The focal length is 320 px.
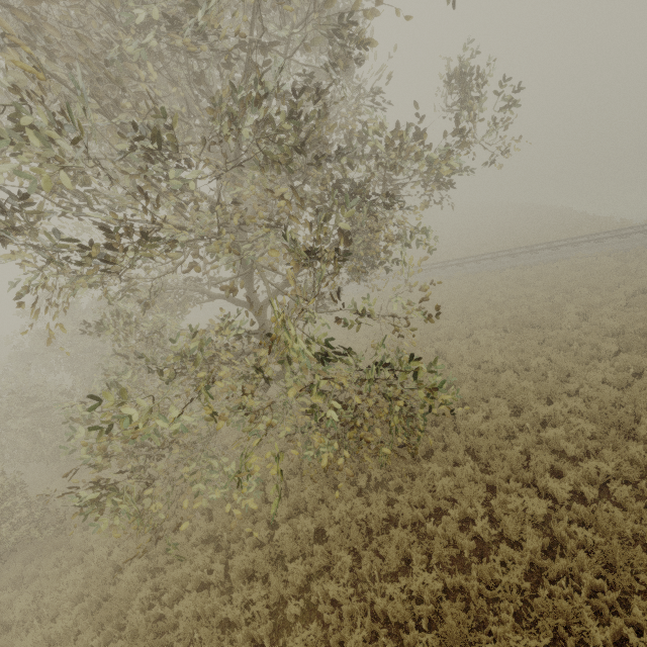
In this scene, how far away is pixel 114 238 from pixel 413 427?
20.1 feet

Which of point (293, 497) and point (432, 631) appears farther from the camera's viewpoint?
point (293, 497)

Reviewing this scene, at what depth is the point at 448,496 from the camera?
8.26m

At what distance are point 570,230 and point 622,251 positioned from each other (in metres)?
6.97

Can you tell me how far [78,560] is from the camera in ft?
32.0

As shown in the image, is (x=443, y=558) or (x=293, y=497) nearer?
(x=443, y=558)

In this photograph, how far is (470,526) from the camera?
7.31m

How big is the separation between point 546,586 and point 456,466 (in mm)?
2837

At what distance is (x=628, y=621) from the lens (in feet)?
17.4

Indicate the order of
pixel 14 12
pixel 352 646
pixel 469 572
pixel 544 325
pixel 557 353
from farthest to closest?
pixel 544 325
pixel 557 353
pixel 469 572
pixel 352 646
pixel 14 12

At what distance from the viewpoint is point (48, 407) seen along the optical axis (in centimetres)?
1351

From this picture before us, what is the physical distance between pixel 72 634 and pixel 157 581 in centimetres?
206

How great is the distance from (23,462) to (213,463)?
11686 millimetres

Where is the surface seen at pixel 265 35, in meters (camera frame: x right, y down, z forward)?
(-1.61, -7.95, 8.94)

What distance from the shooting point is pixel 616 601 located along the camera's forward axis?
18.1 feet

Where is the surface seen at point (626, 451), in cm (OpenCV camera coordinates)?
(741, 313, 792)

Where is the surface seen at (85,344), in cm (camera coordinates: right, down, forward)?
(-1128, 98, 1533)

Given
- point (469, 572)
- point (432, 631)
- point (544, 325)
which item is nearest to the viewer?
point (432, 631)

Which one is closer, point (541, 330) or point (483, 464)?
point (483, 464)

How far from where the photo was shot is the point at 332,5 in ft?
16.9
